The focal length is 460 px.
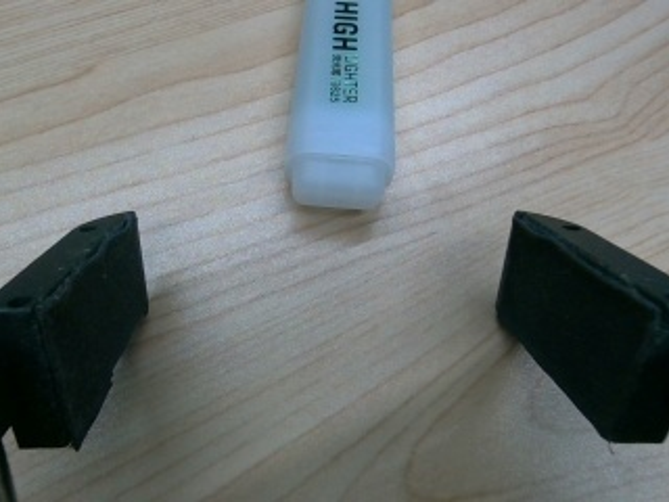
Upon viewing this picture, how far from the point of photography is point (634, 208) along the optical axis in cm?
12.2

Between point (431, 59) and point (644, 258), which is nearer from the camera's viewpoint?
point (644, 258)

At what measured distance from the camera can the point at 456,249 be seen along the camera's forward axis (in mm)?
112

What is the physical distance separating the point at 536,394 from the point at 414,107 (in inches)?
3.10

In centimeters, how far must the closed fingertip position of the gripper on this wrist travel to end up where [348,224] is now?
1.0

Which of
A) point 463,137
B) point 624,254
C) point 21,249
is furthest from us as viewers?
point 463,137

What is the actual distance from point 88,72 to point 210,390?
0.319 feet

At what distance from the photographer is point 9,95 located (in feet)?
0.389

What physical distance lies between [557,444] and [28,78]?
16.1 centimetres

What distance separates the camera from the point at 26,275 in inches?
2.49

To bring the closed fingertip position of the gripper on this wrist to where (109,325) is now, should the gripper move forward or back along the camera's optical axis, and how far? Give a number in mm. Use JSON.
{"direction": "back", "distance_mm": 34}

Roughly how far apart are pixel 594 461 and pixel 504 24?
124mm

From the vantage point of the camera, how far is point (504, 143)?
12.7 centimetres

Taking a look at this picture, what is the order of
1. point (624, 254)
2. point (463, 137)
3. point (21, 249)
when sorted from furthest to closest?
point (463, 137), point (21, 249), point (624, 254)

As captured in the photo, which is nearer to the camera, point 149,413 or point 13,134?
point 149,413

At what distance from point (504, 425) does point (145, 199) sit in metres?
0.097

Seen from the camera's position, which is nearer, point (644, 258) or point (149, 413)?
point (149, 413)

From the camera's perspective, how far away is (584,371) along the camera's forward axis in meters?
0.076

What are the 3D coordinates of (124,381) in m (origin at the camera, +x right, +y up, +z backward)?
(-0.044, -0.028, -0.092)

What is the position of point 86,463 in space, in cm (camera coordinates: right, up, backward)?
(-4.9, -4.2, -8.5)

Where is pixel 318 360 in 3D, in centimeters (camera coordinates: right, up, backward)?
(-0.4, -2.4, -9.8)

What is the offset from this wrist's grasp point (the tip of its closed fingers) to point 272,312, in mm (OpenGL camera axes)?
(-9, -18, 6)

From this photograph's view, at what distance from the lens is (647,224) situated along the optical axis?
4.75 inches

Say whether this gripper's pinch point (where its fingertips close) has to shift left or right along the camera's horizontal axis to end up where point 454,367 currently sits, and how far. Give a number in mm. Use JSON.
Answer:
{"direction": "right", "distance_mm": 31}

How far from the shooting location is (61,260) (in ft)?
0.219

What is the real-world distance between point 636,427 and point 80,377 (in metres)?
0.083

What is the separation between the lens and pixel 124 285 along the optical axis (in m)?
0.078
